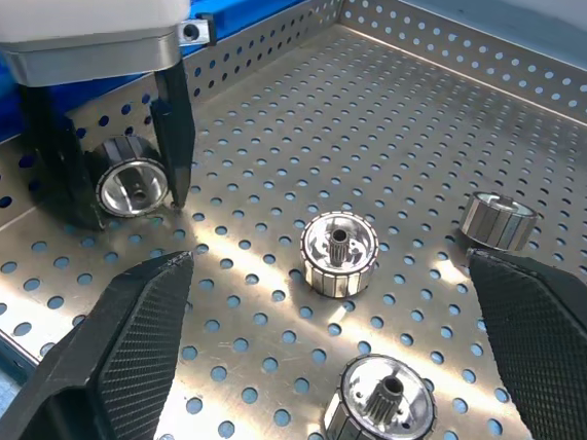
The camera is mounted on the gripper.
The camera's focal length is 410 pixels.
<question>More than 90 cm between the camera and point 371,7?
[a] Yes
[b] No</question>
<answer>b</answer>
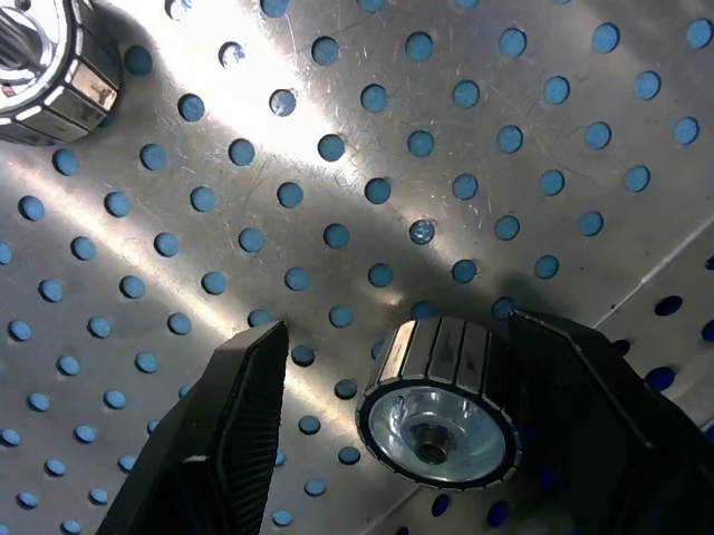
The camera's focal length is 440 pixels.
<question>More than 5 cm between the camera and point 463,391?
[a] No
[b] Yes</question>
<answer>b</answer>
